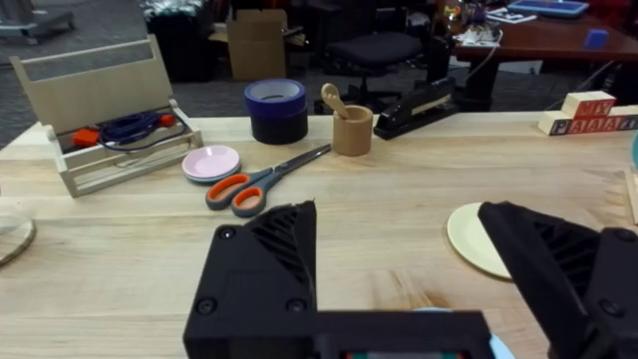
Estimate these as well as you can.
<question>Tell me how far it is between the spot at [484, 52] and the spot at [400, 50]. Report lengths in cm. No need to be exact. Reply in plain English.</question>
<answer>Straight-line distance, the spot at [484, 52] to the spot at [400, 50]: 85 cm.</answer>
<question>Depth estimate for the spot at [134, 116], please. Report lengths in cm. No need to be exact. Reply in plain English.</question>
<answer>The z-distance from the camera to the spot at [134, 116] is 57 cm.</answer>
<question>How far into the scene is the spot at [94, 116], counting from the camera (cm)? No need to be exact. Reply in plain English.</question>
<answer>Relative to the camera, the spot at [94, 116] sits at a depth of 55 cm.</answer>
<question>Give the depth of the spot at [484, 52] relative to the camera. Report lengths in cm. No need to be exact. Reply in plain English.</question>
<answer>The spot at [484, 52] lies at roughly 132 cm from the camera.</answer>
